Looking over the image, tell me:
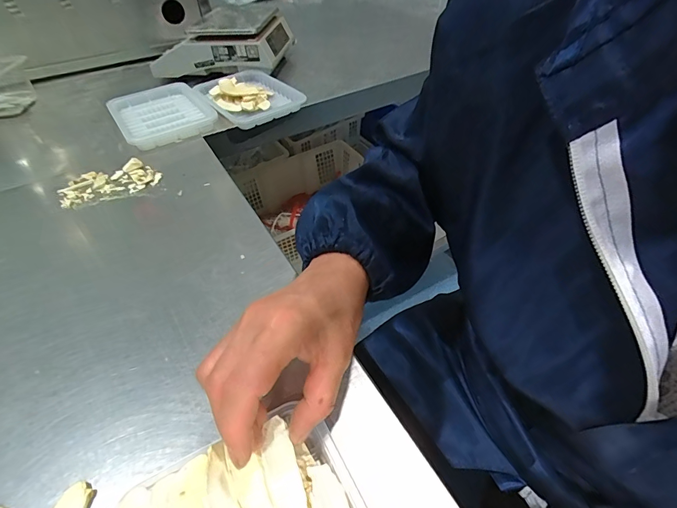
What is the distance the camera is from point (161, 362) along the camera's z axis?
310 millimetres

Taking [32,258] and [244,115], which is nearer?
[32,258]

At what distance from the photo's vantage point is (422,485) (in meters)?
0.248

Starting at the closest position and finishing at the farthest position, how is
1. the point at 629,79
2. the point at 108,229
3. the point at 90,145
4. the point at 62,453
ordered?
the point at 629,79
the point at 62,453
the point at 108,229
the point at 90,145

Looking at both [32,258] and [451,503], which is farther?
[32,258]

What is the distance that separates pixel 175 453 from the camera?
0.837 ft

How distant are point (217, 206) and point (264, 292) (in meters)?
0.150

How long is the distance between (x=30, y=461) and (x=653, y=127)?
40.0 cm

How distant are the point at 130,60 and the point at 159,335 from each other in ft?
2.358

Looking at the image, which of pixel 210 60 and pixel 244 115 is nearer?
pixel 244 115

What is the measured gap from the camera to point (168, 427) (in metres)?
0.271

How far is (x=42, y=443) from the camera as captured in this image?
268 millimetres

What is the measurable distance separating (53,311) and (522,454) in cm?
43.6

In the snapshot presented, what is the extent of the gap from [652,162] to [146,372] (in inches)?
13.58

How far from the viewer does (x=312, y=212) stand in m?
0.301

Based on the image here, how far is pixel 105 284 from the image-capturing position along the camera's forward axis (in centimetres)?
36.6

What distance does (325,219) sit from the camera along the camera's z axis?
286 millimetres

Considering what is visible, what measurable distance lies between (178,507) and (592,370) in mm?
234

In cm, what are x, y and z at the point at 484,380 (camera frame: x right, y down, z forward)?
(13.9, 12.1, 35.6)

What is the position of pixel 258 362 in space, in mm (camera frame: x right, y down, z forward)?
(-43, 58, 200)

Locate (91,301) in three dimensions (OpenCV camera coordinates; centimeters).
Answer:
(-23.3, 4.5, 35.2)

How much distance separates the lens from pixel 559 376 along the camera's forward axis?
193mm

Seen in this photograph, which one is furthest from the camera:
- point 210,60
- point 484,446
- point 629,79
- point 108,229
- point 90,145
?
point 210,60
